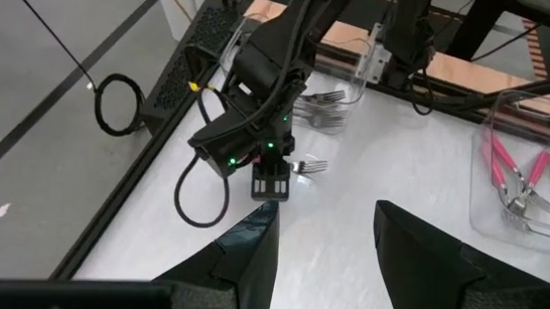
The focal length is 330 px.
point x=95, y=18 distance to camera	211.9 cm
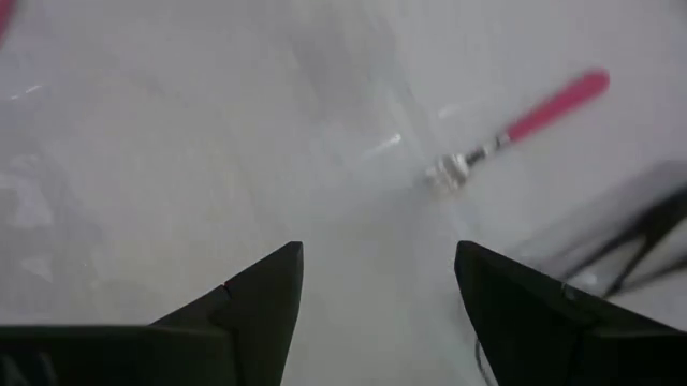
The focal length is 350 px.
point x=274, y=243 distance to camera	31.9 cm
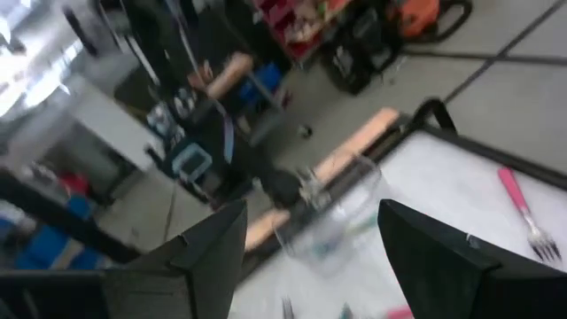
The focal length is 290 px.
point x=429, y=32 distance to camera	274.3 cm
